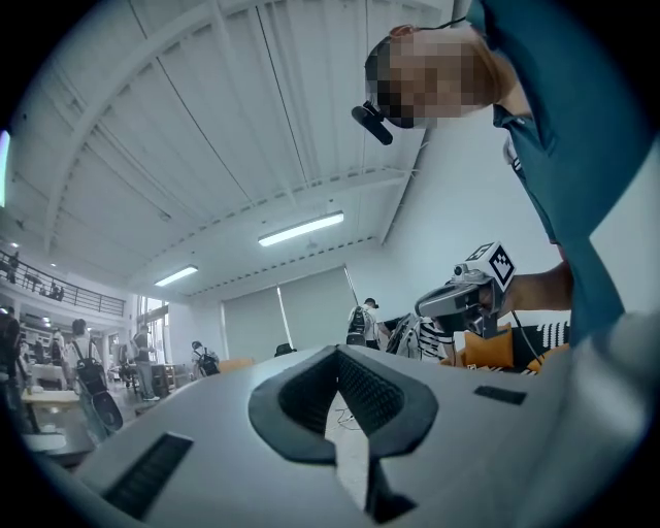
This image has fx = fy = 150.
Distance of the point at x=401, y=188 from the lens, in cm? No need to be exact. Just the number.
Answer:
198
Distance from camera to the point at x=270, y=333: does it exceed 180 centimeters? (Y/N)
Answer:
Y.
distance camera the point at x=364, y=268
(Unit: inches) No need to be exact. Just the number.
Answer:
143
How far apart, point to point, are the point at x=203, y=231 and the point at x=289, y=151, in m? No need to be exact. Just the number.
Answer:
1.66
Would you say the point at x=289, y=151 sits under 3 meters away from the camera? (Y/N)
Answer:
Y.
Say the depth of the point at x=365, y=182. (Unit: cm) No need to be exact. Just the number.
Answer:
183
